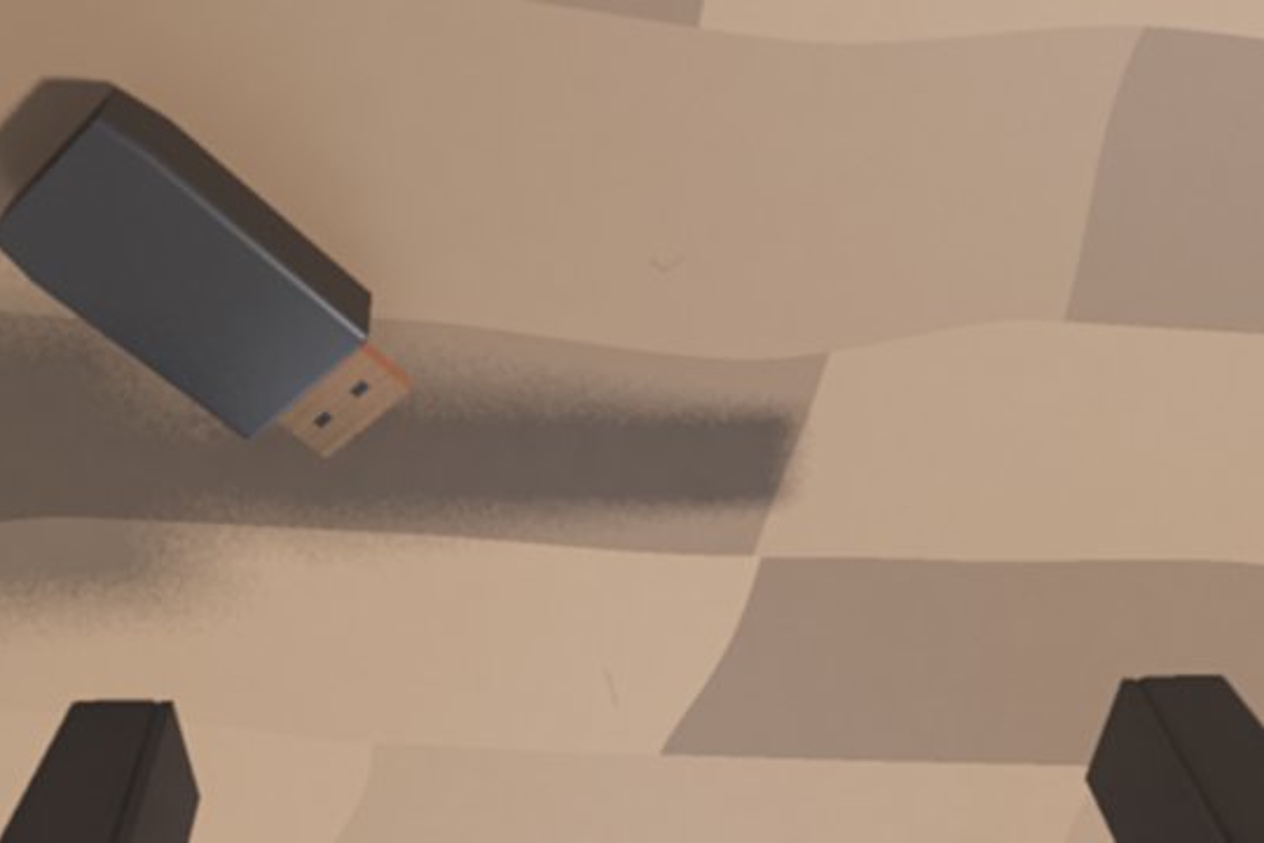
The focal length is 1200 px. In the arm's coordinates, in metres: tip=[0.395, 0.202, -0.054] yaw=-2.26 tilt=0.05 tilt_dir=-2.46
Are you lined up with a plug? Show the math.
Plug: pixel (200, 279)
Going straight down, the gripper lands at: (596, 478)
Offset right in the picture ≈ -0.043 m
Offset up in the picture ≈ 0.037 m
Picture right, in the arm's axes = (cos(yaw), sin(yaw)) = (cos(-2.26), sin(-2.26)) = (-0.636, -0.772)
Picture up, in the arm's axes = (-sin(yaw), cos(yaw)) = (0.772, -0.636)
Move = offset right × picture right + offset up × picture up = -0.043 × (-0.636, -0.772) + 0.037 × (0.772, -0.636) = (0.056, 0.010) m
Target = tip + move = (0.395, 0.202) + (0.056, 0.010) = (0.451, 0.212) m
Distance to move = √(0.056² + 0.010²) = 0.057 m
Lined up (within 0.02 m)? 0.057 ≥ 0.02, so no
